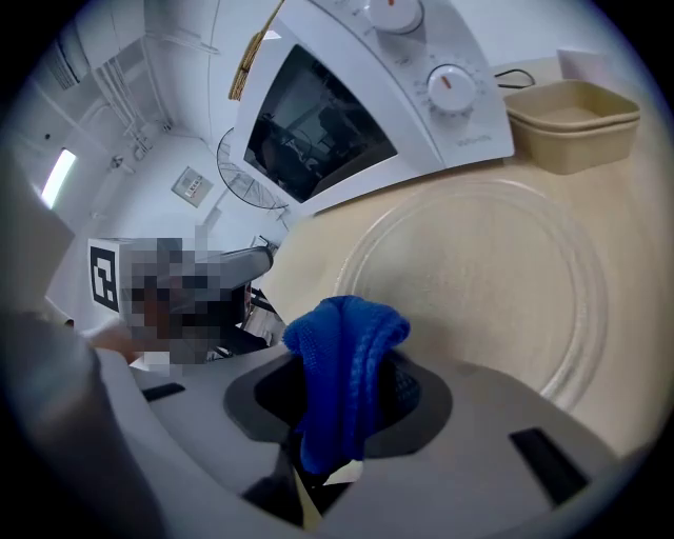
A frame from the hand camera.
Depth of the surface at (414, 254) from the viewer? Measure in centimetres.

Around 15.1cm.

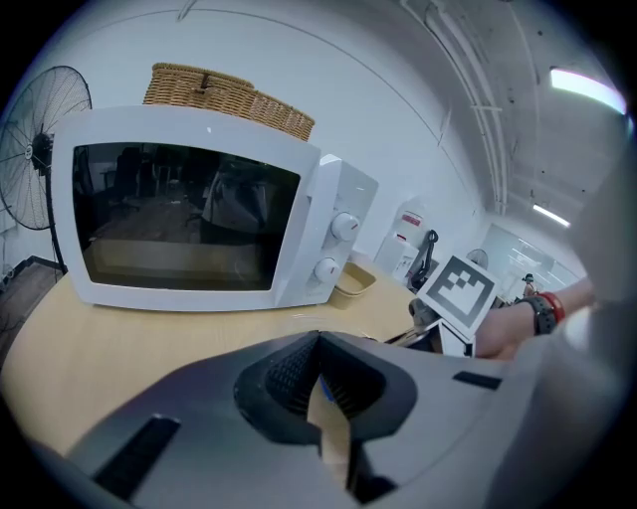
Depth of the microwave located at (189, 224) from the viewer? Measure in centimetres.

Around 13.0cm.

